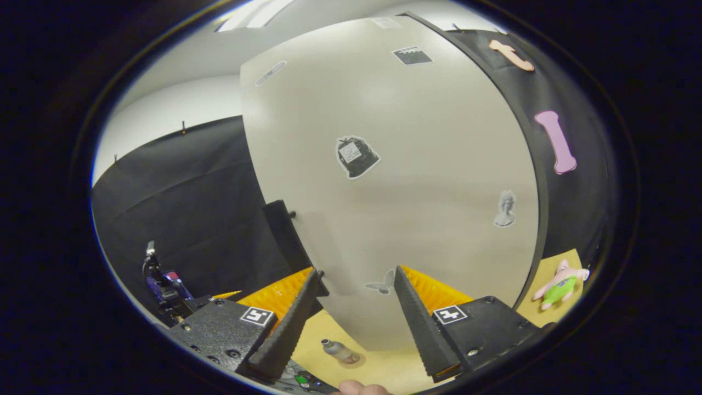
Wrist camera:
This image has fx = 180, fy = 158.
At what distance from the camera does the point at (426,321) appear? Use millimetres. Number only.
64

From this vantage point, how far off is the point at (414,294)? Use millimetres. Number only.
94

How far is the point at (437,291) from me, looking through this camera? Use millimetres. Number only.
94

I want to know how far the point at (293,309) is from the point at (437,320). Use millimetres. Number only.
79

please estimate depth for the point at (231,303)
Use millimetres. Number only.
64

Measure the straight-line distance from the point at (414,294) to the point at (426,321). Use millimetres. Number only.
30

what is distance between the point at (396,283) and the point at (231,303)
Use millimetres. Number only.
132

